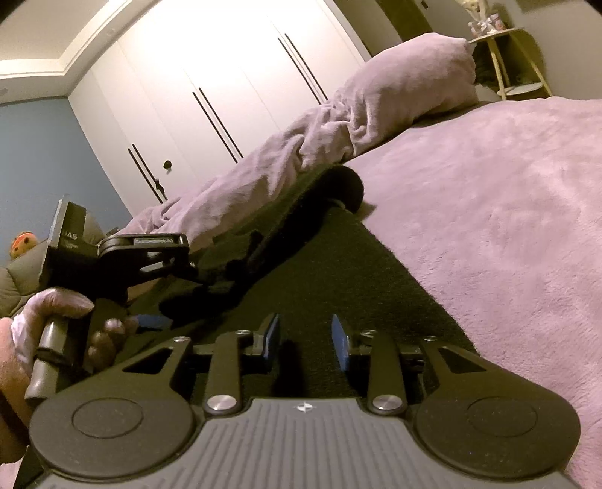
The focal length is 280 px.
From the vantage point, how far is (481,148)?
255mm

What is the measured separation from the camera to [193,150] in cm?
208.5

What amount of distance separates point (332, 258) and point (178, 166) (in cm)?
235.0

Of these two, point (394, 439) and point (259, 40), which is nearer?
point (394, 439)

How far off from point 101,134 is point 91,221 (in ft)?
3.436

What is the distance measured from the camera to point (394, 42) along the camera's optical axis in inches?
112.06

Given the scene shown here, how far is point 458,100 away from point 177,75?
2257 mm

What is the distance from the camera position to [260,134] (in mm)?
2027

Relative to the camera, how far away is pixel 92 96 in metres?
1.803

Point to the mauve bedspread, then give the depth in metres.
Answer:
(489,226), 0.153 metres

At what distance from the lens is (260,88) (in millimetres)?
1865

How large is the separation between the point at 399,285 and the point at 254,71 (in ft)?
7.322

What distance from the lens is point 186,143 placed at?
2.058 meters

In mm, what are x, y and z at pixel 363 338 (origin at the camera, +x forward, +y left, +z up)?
(96, -21, -30)

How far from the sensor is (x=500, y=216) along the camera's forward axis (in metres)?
0.153

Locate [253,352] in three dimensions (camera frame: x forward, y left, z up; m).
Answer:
(0.091, 0.017, -0.034)

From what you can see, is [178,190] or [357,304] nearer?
[357,304]

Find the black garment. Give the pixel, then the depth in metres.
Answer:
(339, 271), 0.181 metres

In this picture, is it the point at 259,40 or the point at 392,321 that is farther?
the point at 259,40
